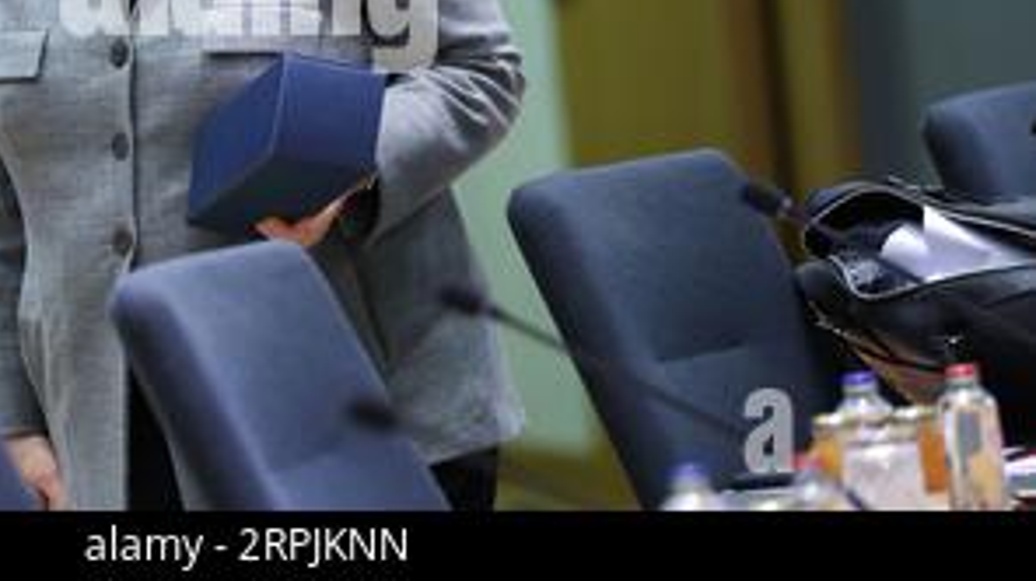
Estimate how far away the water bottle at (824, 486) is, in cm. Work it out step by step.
Edges: (791, 500), (854, 500)
Actual size ≈ 4.8 cm
Size in pixels = 854 − 791 = 63 px
Focal length ≈ 6980 px
Distance from the camera = focal length × actual size / size in pixels = 6980 × 4.8 / 63 = 531.8 cm
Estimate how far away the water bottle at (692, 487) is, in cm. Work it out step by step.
Edges: (660, 504), (726, 504)
Actual size ≈ 5.0 cm
Size in pixels = 726 − 660 = 66 px
Distance from the camera = focal length × actual size / size in pixels = 6980 × 5.0 / 66 = 528.8 cm
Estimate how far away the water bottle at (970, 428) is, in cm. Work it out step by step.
Edges: (962, 363), (983, 510)
Actual size ≈ 11.7 cm
Size in pixels = √((983 − 962)² + (510 − 363)²) = 148 px
Distance from the camera = focal length × actual size / size in pixels = 6980 × 11.7 / 148 = 551.8 cm
